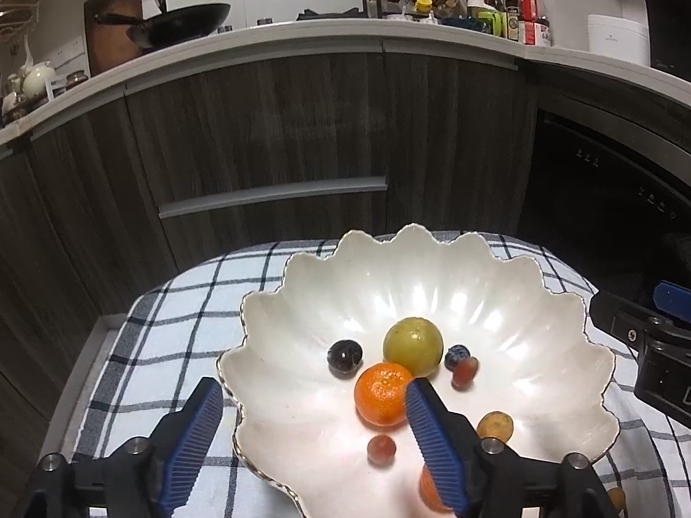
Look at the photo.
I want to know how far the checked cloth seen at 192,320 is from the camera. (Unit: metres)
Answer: Roughly 0.320 metres from the viewpoint.
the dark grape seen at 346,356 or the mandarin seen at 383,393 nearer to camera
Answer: Looks like the mandarin.
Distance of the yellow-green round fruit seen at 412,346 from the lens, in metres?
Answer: Looks like 0.219 metres.
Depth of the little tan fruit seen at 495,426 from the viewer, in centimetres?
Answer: Its depth is about 17.7 centimetres.
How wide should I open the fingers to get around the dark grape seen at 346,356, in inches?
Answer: 1.1 inches
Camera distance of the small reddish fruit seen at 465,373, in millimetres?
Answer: Looks like 219 millimetres.
